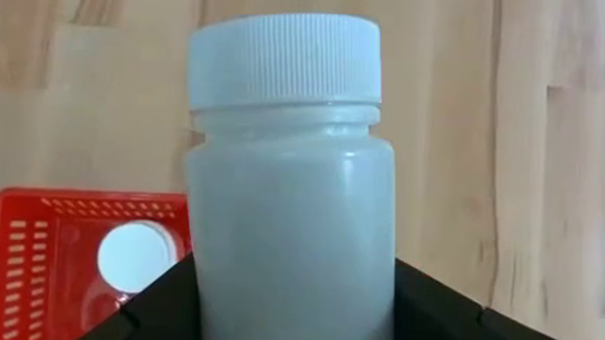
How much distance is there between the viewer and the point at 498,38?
0.356m

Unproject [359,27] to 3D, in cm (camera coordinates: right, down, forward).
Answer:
(0.9, -2.4, 8.1)

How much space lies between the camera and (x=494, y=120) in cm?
34.7

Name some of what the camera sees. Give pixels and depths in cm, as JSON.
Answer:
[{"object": "white pill bottle", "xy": [291, 213], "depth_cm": 7.4}]

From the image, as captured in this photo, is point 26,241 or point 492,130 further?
point 492,130

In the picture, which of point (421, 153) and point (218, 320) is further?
point (421, 153)

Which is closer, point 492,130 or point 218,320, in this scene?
point 218,320

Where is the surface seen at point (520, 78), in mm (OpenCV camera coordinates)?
(157, -66, 355)

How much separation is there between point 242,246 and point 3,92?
0.966 feet

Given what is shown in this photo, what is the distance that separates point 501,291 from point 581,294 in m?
0.060

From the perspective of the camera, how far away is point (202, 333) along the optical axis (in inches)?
3.34

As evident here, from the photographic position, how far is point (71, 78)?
0.300 metres

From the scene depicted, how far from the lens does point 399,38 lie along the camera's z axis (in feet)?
1.125

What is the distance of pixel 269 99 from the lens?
0.242 feet

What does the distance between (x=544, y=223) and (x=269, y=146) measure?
32.6cm

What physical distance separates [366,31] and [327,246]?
0.038 m

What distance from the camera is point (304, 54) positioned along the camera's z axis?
74 mm

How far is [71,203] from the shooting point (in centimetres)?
24.6
